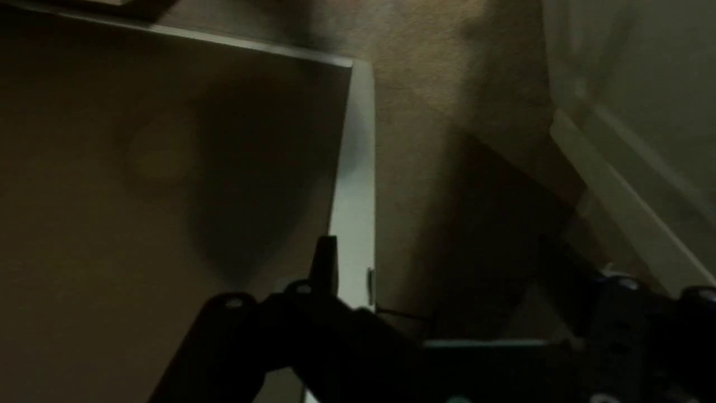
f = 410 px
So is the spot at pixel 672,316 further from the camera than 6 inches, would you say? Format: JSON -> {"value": false}
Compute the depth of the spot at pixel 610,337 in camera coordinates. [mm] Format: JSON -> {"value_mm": 88}
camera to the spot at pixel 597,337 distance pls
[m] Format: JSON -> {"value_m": 0.089}
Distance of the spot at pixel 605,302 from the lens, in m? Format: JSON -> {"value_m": 0.104}
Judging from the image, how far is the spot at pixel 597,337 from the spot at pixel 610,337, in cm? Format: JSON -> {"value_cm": 0.3}
